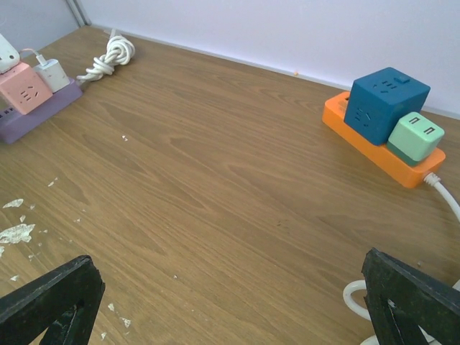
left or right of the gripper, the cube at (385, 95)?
right
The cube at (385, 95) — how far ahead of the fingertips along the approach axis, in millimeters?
233
